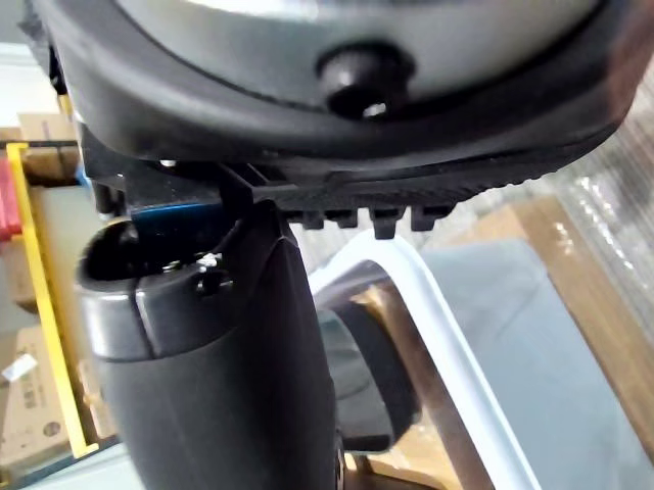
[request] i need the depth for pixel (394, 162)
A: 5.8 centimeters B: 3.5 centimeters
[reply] A
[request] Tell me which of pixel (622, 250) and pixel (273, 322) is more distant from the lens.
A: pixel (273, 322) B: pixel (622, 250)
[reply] B
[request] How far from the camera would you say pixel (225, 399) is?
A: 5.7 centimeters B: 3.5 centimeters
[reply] A
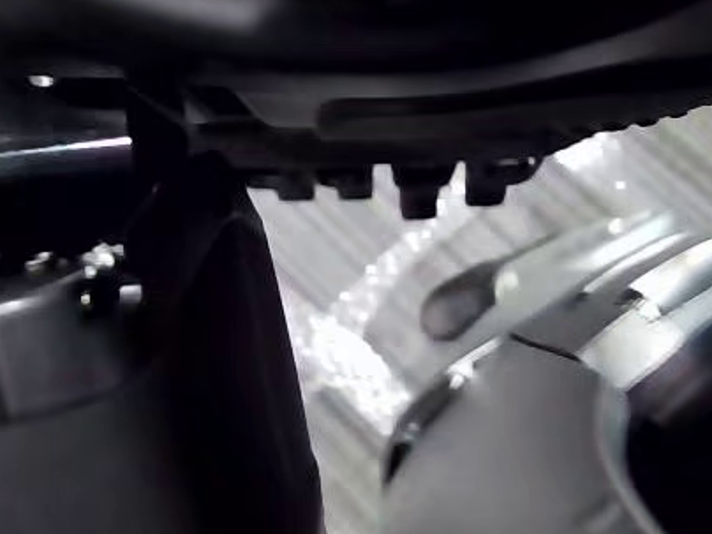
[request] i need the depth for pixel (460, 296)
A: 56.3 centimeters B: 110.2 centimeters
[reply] A
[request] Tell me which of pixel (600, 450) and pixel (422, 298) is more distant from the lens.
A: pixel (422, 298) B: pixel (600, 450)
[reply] A
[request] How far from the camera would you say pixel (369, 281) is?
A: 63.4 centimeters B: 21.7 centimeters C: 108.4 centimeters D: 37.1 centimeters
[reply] A
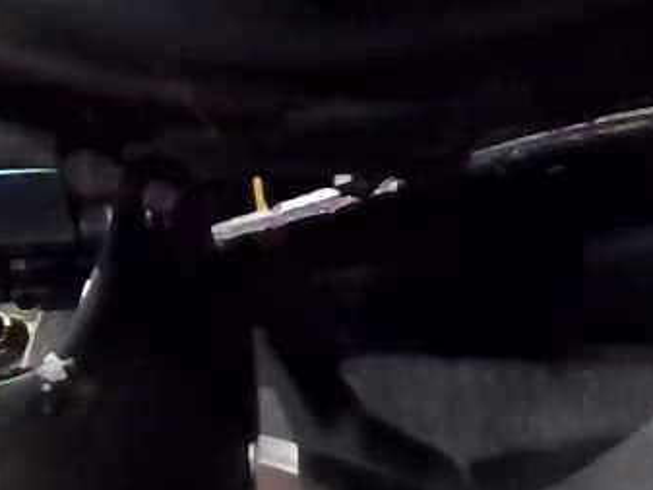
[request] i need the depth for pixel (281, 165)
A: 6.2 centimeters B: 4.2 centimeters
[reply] A
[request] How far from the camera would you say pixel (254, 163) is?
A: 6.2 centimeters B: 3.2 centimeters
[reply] A
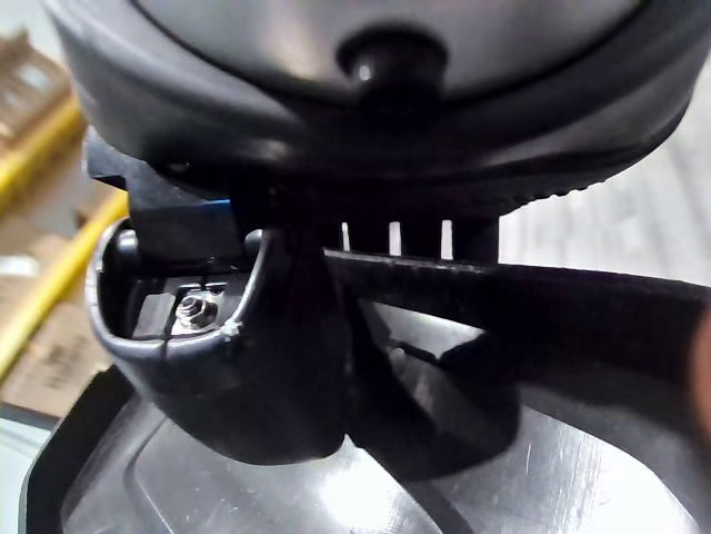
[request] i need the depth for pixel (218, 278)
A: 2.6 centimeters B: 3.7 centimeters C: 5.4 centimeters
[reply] C
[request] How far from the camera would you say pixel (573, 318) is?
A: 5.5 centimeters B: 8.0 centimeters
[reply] B
